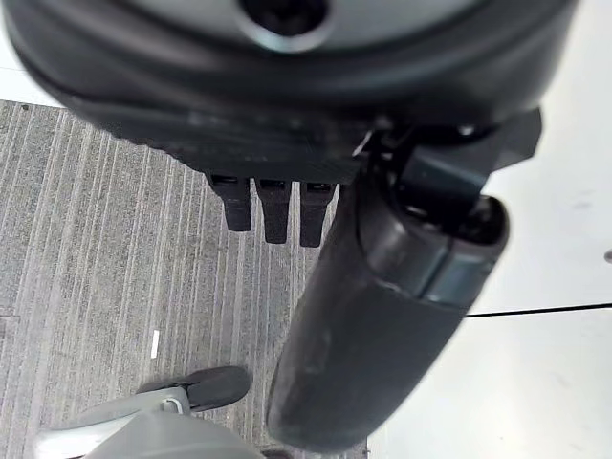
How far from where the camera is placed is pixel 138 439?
13.3cm

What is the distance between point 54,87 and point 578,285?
304 mm

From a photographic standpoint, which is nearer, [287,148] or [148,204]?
[287,148]

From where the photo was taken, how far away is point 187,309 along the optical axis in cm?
55.7

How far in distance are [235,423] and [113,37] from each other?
62.5 cm

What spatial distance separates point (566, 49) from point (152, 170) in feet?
2.17

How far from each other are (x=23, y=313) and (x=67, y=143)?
327 millimetres

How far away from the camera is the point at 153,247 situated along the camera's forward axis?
56.9cm

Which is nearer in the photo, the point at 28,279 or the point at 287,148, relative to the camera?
the point at 287,148

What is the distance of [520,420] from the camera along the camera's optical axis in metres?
0.27

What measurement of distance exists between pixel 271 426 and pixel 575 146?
0.29m

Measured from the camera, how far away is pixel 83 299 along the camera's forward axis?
52.1cm

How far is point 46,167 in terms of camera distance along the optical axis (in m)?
0.55

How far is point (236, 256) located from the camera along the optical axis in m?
0.60

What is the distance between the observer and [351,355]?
2.38 inches

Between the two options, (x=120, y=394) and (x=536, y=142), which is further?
(x=120, y=394)

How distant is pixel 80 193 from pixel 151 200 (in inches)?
4.87

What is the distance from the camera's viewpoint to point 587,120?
220mm

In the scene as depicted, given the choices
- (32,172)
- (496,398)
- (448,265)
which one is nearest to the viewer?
(448,265)

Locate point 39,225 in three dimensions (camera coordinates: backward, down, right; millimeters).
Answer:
(-529, -27, -514)

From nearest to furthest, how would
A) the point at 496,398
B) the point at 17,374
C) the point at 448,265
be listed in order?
the point at 448,265 → the point at 496,398 → the point at 17,374

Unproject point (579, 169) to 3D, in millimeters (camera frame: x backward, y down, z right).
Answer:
(-225, -55, 203)

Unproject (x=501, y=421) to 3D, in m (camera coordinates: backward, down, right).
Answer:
(-0.289, 0.182, 0.182)
